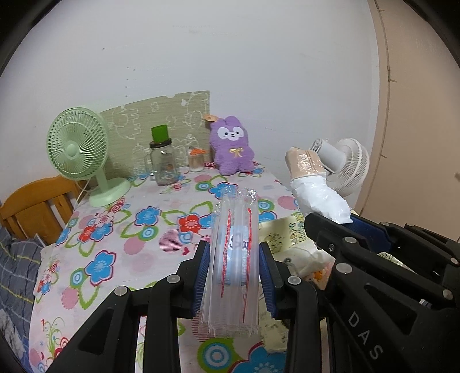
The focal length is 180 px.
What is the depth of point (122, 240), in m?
0.338
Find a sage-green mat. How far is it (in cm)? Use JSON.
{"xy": [161, 120], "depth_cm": 55.5}
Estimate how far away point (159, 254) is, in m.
0.310
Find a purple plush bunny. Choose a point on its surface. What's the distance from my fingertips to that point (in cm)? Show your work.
Where the fingertips would meet: pixel (231, 246), depth ≈ 13.1 cm
Purple plush bunny: pixel (231, 146), depth ≈ 55.6 cm
Ahead = object depth - fingertip depth = 55.6 - 13.1 = 42.5 cm
Right of the fingertips ≈ 0.1 cm
Down from the fingertips ≈ -20.9 cm
Distance = √(ahead² + right² + down²) = √(42.5² + 0.1² + (-20.9)²) = 47.4 cm
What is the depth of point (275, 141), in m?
0.730
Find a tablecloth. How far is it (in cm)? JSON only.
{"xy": [121, 229], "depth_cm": 36.6}
